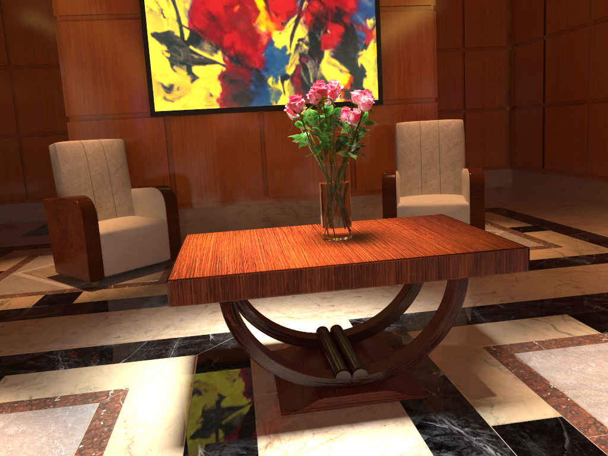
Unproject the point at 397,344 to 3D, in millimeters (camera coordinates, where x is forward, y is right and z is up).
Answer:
(2314, 411, -603)

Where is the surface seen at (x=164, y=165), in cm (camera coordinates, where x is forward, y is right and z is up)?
(452, -120, 36)

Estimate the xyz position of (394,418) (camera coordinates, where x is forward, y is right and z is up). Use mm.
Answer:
(1730, 298, -697)

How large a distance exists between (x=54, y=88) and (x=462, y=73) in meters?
5.18

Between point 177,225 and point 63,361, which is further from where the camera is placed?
point 177,225

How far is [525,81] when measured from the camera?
675cm

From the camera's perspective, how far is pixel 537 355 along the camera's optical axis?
2.12 m

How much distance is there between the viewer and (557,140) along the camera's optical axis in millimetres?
6184

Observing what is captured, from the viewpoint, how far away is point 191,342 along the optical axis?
2466mm

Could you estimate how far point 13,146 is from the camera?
20.9 ft

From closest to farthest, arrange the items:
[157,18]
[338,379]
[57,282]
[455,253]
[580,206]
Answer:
[455,253], [338,379], [57,282], [157,18], [580,206]

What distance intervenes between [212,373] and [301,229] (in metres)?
0.69

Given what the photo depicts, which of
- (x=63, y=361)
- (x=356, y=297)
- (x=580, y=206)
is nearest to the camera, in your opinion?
(x=63, y=361)

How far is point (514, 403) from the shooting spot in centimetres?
178

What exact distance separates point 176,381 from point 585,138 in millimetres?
5271

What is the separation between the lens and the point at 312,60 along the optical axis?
450 cm

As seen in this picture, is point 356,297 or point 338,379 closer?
point 338,379

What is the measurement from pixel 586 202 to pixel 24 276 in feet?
17.9

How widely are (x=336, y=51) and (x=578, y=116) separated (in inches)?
120

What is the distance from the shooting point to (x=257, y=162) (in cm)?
462

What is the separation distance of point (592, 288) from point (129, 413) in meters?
2.45

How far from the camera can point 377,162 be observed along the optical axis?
477 centimetres

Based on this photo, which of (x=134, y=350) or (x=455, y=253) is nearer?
(x=455, y=253)
